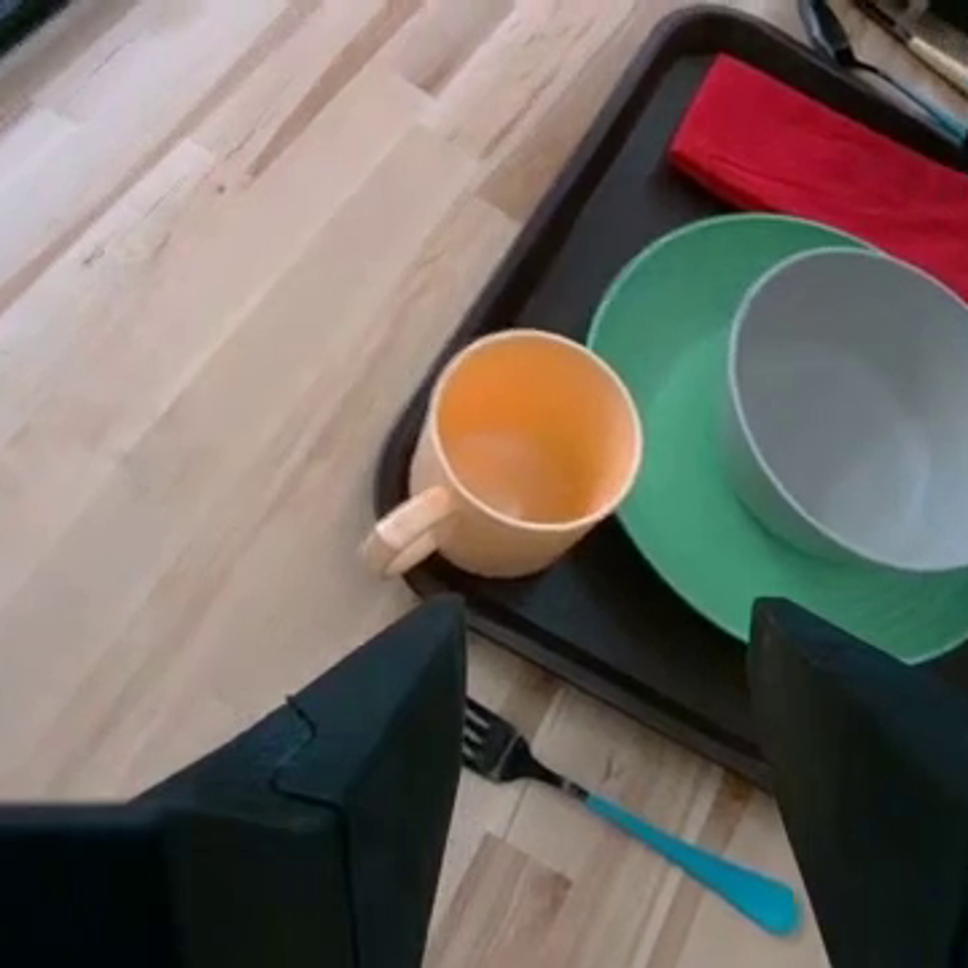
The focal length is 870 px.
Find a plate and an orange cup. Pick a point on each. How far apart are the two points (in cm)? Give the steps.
Plate: pixel (724, 563), depth ≈ 44.3 cm
Orange cup: pixel (525, 461), depth ≈ 42.2 cm
Difference in the image plane ≈ 11.3 cm
Depth difference = 44.3 - 42.2 = 2.1 cm
Straight-line distance = √(difference in the image plane² + depth difference²) = √(11.3² + 2.1²) = 11.5 cm
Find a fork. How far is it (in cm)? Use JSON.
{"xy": [496, 748], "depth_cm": 38.2}
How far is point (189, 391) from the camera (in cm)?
40.8
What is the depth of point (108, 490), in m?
0.38
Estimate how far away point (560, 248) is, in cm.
48.8
